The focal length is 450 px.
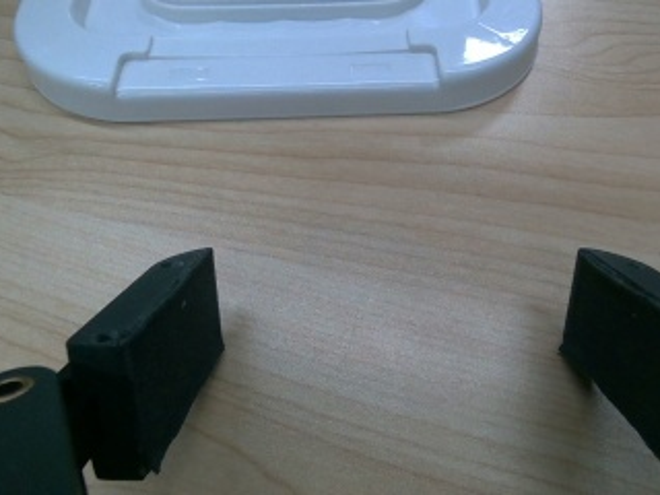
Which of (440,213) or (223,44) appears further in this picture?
(223,44)

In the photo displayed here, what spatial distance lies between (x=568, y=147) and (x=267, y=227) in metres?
0.089

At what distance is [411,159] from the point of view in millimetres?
127

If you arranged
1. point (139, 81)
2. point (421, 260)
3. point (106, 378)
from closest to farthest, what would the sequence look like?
point (106, 378), point (421, 260), point (139, 81)

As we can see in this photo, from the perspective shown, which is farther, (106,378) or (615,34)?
(615,34)

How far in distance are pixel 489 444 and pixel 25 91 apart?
167mm

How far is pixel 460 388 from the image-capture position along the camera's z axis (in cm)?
9.6

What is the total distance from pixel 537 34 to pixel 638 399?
11.3cm

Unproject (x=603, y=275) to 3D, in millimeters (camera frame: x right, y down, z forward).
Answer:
(47, 5, 75)

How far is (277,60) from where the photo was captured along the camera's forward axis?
13.4cm

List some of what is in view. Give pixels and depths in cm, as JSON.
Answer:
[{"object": "white lid", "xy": [275, 56], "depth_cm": 13.5}]

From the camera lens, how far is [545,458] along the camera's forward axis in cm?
8.8

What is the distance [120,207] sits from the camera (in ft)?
0.405

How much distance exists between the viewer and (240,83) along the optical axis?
0.427ft

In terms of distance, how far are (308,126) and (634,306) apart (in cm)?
9.7

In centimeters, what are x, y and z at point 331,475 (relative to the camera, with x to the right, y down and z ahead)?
(0.0, 4.6, 8.9)

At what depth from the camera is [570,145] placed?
0.127m

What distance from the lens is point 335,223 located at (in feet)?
0.386
